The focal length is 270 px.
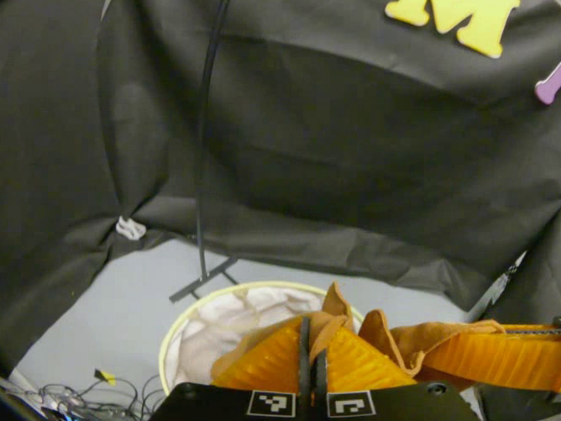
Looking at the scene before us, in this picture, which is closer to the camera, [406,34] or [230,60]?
[406,34]

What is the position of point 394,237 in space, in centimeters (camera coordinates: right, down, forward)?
(41.5, 11.5, 91.8)

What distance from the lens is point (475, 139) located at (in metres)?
0.609

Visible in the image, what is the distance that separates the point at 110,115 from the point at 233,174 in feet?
1.625

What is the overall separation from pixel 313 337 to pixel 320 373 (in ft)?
0.087

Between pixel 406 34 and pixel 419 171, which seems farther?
pixel 419 171

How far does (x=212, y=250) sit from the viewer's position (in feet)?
3.304

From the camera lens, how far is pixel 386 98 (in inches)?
23.29

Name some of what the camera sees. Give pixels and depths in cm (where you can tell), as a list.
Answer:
- hamper (224, 316): 43.1 cm
- black rack pole (202, 116)
- brown garment (403, 339)

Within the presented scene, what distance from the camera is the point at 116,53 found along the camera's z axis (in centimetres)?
57.5

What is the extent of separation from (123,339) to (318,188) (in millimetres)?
883

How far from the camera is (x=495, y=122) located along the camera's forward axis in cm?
55.5

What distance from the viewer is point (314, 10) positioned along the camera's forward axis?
469mm

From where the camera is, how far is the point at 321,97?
623 mm

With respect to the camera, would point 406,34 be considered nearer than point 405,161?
Yes

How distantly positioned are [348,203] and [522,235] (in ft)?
2.258

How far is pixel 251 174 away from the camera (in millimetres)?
833

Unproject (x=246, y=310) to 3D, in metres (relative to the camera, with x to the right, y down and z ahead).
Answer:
(-0.064, 0.199, 0.443)
